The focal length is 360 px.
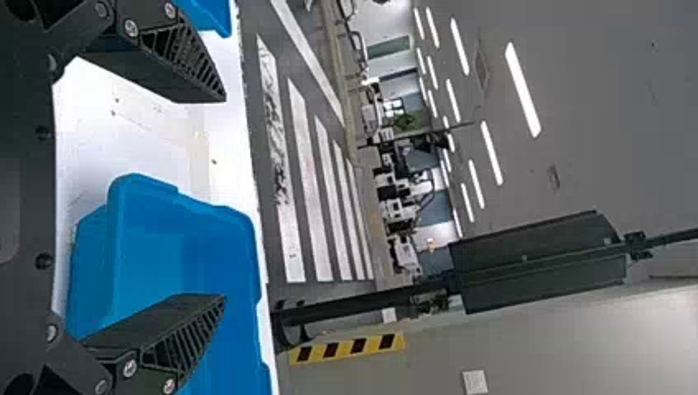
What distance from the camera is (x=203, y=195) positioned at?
21.46 inches

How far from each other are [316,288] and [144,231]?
3045 millimetres

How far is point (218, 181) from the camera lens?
59.5cm

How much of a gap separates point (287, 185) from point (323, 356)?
147.0 centimetres

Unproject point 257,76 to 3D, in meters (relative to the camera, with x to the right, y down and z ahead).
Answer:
(-0.828, -1.021, 3.048)

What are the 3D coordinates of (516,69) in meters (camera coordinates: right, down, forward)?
(2.045, -1.597, 4.503)

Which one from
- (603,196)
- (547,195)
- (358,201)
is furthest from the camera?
(358,201)

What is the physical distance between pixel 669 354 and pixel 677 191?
3.420 ft

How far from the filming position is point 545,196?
14.906 feet

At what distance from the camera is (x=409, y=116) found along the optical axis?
7722mm

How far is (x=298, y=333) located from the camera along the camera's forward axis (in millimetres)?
2597

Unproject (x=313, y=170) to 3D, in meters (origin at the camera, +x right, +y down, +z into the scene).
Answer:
(-0.470, -0.293, 4.116)

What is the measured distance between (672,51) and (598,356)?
1.877 meters

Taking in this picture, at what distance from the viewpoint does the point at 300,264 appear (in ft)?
10.028

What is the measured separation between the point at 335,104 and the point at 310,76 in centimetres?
151.7

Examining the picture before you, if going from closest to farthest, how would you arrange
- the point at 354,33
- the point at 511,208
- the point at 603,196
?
the point at 603,196
the point at 511,208
the point at 354,33

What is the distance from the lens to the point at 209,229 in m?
0.474

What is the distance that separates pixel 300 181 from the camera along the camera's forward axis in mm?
3551

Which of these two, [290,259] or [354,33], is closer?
[290,259]

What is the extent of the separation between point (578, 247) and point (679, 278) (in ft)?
4.852

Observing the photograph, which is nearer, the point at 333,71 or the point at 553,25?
the point at 553,25

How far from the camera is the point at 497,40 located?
5.088 meters
